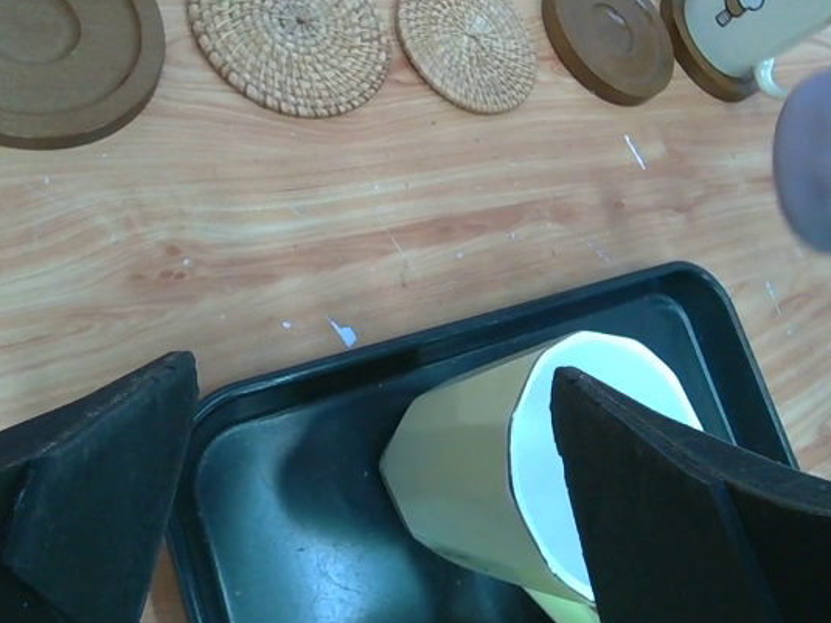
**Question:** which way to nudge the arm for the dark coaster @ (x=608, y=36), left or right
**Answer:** Right.

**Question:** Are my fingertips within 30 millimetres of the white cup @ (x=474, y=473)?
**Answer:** No.

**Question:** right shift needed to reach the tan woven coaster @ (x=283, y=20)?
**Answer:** No.

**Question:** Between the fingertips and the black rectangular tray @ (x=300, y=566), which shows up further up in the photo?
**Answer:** The fingertips.

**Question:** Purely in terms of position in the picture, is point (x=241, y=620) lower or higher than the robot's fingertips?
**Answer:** Lower.

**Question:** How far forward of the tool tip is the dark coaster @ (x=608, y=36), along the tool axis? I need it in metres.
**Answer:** 0.324 metres.

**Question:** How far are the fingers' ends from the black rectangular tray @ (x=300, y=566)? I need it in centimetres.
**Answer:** 13.5 centimetres.

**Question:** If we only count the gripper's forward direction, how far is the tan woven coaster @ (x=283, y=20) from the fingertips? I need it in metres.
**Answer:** 0.222 metres.

